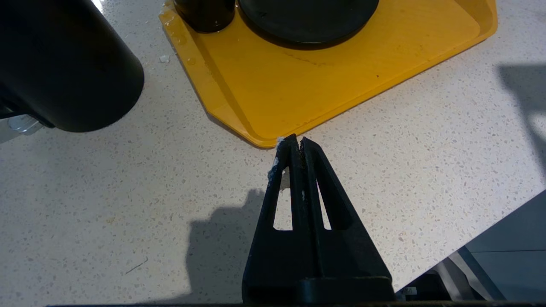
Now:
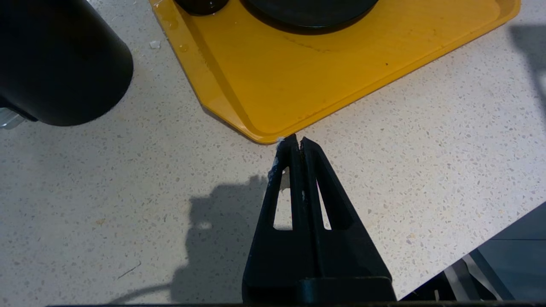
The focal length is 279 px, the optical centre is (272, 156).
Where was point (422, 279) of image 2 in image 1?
[414, 275]
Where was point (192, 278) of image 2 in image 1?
[196, 273]
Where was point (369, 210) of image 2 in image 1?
[363, 210]
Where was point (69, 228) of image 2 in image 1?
[80, 226]
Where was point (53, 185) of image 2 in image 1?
[66, 186]
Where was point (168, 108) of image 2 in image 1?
[175, 116]
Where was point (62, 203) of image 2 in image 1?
[75, 203]
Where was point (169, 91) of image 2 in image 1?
[176, 100]
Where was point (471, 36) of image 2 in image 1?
[455, 51]
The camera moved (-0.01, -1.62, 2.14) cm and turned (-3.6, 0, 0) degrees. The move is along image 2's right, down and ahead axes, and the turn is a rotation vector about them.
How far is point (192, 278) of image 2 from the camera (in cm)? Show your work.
Match in image 1: (196, 273)
Lens distortion: small
Corrected for the turn = (196, 273) rotated by (3.6, 0, 0) degrees = (198, 253)
Shift in y = 253 − 278 = -25 px
Pixels from centre = 253 − 156 = 97 px
Depth = (focal length × move down − pixels from centre × move ahead) ÷ shift = (279 × (-1.62) − 97 × 2.14) ÷ (-25) = (-451.98 − 207.58) ÷ (-25) = -659.56 ÷ (-25) = 26.4 cm
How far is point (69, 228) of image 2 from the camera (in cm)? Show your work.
Match in image 1: (80, 226)
Lens distortion: small
Corrected for the turn = (80, 226) rotated by (3.6, 0, 0) degrees = (83, 208)
Shift in y = 208 − 228 = -20 px
Pixels from centre = 208 − 156 = 52 px
Depth = (focal length × move down − pixels from centre × move ahead) ÷ shift = (279 × (-1.62) − 52 × 2.14) ÷ (-20) = (-451.98 − 111.28) ÷ (-20) = -563.26 ÷ (-20) = 28.2 cm
